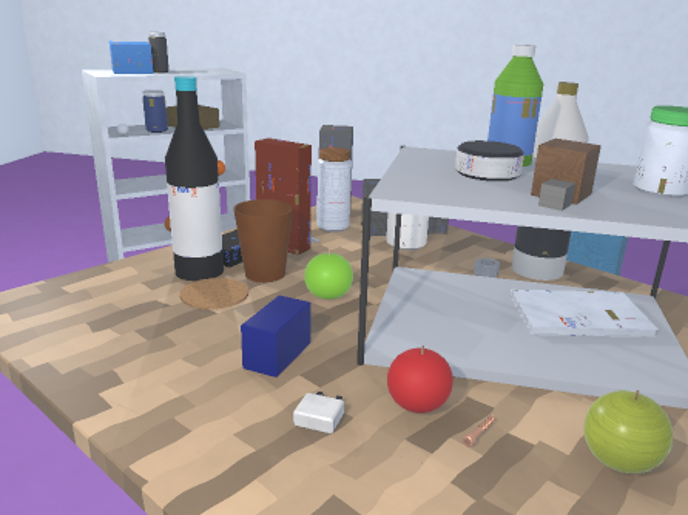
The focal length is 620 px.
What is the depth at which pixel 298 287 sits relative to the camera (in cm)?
96.1

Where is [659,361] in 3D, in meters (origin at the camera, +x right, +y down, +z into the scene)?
(0.396, 0.130, 0.753)

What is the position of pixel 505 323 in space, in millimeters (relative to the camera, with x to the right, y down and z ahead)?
(222, 90, 839)

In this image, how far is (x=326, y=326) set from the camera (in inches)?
33.37

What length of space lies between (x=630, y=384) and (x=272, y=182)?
2.115 ft

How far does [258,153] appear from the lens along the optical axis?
106.1 cm

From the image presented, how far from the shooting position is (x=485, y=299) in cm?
90.5

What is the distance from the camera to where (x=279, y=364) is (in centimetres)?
72.6

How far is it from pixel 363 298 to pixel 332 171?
47.9 cm

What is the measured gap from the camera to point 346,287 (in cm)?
90.4

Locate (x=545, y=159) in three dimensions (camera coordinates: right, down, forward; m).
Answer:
(0.227, -0.110, 0.689)

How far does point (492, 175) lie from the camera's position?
0.758 metres

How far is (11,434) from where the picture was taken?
1647mm

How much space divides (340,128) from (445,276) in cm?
42.8

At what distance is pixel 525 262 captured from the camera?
1018 millimetres

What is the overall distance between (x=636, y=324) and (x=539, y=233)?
22.9 cm
